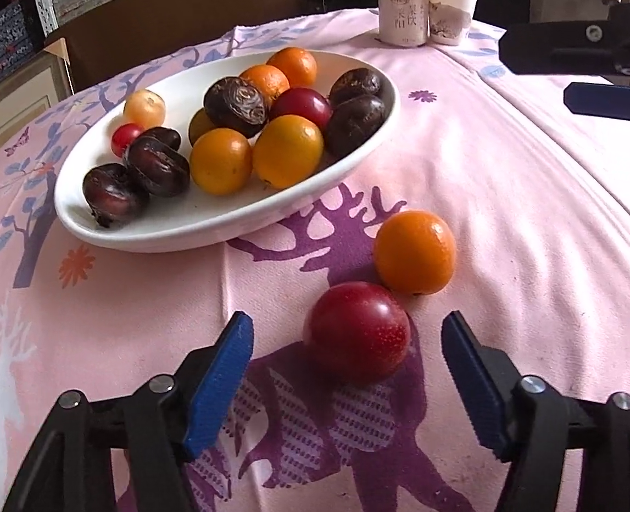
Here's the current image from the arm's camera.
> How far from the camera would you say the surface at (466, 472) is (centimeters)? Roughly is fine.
The surface at (466, 472) sits about 10 cm away.
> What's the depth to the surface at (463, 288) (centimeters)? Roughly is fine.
Somewhere near 15 cm.
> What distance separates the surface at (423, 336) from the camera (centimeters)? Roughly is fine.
13 cm from the camera.
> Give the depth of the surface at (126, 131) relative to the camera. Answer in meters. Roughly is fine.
The depth is 0.22 m.
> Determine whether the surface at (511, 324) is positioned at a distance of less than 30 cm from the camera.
Yes.
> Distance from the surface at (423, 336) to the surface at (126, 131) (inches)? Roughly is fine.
That's roughly 10 in.
